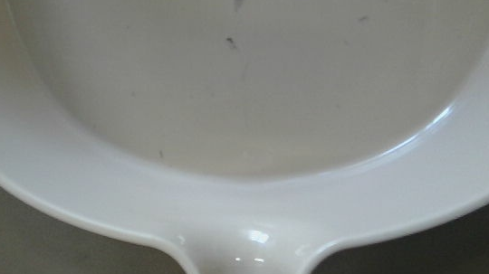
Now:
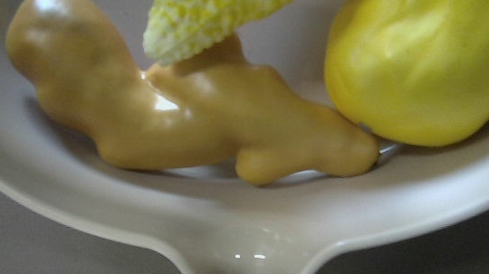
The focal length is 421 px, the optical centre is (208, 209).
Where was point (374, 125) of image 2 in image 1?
moved
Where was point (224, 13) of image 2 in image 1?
out of view
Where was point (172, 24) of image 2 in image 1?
out of view
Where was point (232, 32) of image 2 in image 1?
out of view
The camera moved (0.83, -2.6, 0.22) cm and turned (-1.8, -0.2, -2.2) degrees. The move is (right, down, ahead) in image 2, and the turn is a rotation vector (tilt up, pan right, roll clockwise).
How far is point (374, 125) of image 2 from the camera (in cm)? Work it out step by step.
Match in image 1: it moved, so can't triangulate
Estimated depth: about 13.2 cm
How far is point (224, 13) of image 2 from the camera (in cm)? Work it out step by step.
Match in image 1: out of view, so can't triangulate
Estimated depth: about 11.9 cm
